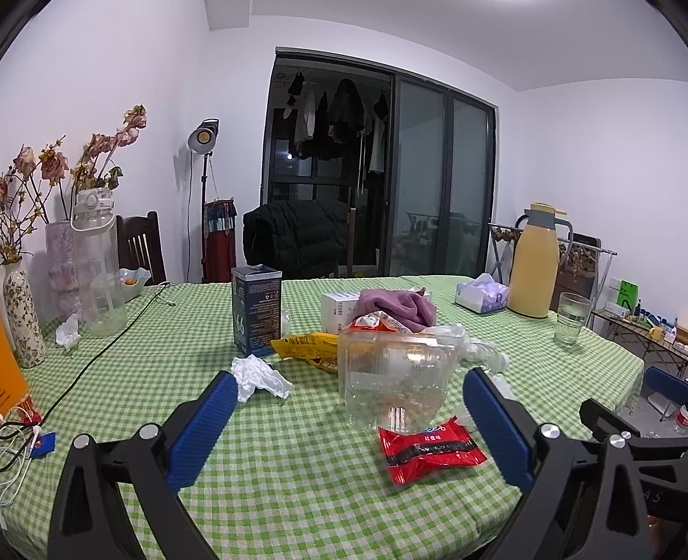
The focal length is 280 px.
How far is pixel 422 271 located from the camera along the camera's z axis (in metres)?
2.66

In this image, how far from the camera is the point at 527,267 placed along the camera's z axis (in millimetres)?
637

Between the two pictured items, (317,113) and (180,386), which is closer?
(180,386)

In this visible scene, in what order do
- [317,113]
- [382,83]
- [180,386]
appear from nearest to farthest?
[180,386] < [382,83] < [317,113]

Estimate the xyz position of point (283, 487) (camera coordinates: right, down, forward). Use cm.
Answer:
(-5.6, 18.4, 19.7)

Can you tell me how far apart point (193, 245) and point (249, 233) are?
0.74 m

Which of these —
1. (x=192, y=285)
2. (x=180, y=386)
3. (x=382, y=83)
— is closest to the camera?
(x=180, y=386)

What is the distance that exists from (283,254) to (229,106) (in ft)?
4.46

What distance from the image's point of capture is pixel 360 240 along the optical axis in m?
3.81

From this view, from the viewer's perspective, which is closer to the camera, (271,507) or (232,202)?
(271,507)

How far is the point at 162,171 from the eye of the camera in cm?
140.8

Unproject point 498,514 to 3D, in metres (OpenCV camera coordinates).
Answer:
(0.137, 0.206, 0.154)

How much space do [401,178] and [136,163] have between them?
6.657 ft

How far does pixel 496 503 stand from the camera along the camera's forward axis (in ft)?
0.55

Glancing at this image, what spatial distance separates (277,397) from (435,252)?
2524 mm

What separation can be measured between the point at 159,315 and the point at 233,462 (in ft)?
1.49

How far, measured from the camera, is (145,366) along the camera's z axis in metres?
0.34

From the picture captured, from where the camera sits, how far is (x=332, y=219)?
1311mm

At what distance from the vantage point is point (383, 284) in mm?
863

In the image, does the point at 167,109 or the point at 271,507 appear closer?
the point at 271,507

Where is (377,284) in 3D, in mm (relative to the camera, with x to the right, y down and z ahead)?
(104, 12, 860)

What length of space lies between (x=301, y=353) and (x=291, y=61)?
2.54 metres

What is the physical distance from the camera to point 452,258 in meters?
2.71
